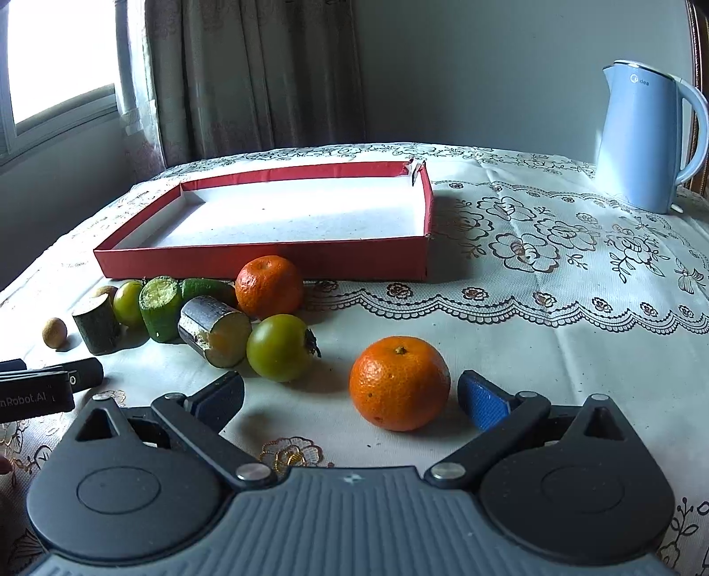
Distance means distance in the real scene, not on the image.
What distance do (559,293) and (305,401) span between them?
0.623 ft

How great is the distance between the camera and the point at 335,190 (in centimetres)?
38.0

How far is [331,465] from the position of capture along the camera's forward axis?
5.10 inches

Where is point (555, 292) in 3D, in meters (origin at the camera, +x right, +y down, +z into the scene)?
(0.149, -0.002, 0.209)

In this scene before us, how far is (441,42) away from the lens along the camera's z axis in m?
0.90

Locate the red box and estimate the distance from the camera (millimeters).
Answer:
(340, 258), 225 millimeters

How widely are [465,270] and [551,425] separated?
0.17 meters

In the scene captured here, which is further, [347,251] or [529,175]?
[529,175]

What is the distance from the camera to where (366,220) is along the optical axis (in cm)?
31.7

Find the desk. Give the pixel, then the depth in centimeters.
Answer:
[554, 310], 19.6 centimeters

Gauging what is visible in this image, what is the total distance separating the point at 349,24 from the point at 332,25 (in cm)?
8.9

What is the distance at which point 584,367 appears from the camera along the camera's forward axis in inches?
6.09

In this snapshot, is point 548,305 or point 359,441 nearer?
point 359,441

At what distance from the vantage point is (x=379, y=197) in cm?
36.0

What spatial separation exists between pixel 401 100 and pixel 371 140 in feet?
0.73

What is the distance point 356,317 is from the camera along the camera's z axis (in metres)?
0.21

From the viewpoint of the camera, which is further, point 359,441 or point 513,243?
point 513,243

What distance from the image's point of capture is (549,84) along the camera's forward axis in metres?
0.78

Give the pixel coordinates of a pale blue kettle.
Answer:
[643,137]

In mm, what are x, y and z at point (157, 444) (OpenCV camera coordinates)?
(-58, 44, 79)
